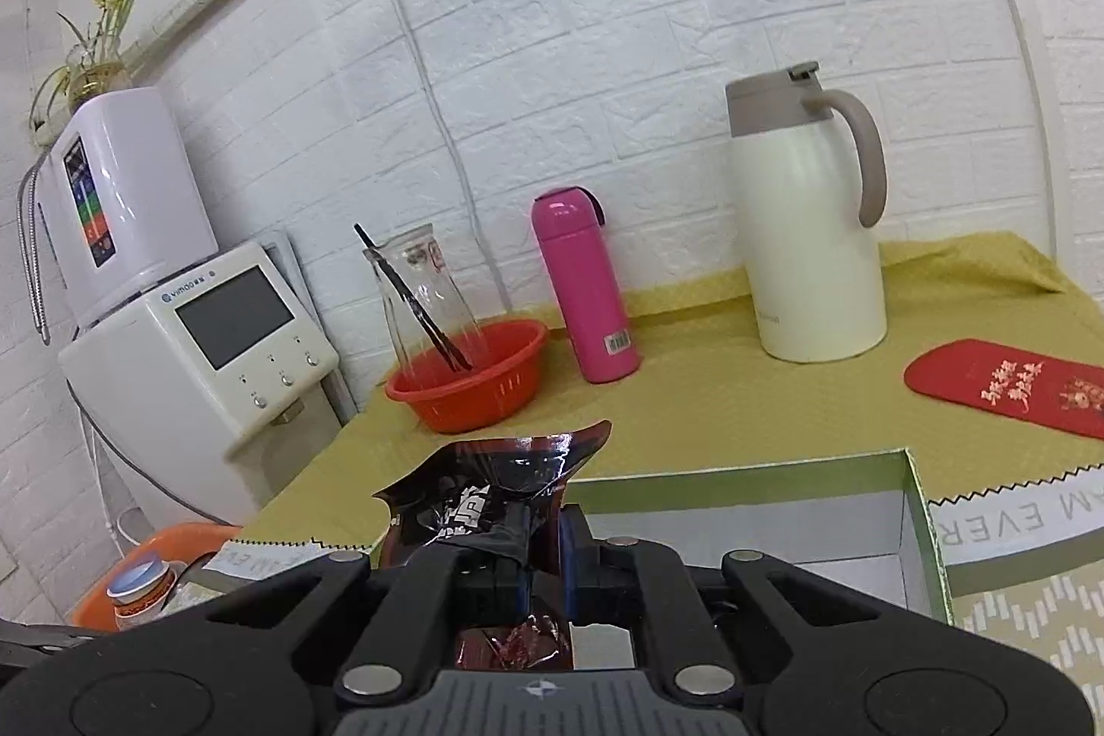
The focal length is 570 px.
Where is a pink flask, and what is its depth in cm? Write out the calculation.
Pixel: (568, 217)
Edge pixels: (557, 189), (620, 378)
Size in the image = √((620 - 557)² + (378 - 189)²) = 199 px
Physical size ≈ 20.1 cm
Depth = focal length × physical size / size in the image = 570 × 20.1 / 199 = 57.6 cm
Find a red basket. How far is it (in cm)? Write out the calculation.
Pixel: (492, 394)
Edge pixels: (415, 412), (541, 349)
Size in the image = √((541 - 415)² + (412 - 349)²) = 141 px
Physical size ≈ 14.4 cm
Depth = focal length × physical size / size in the image = 570 × 14.4 / 141 = 58.2 cm
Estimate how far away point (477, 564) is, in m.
0.10
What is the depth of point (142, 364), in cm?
61.2
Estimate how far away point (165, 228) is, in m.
0.61
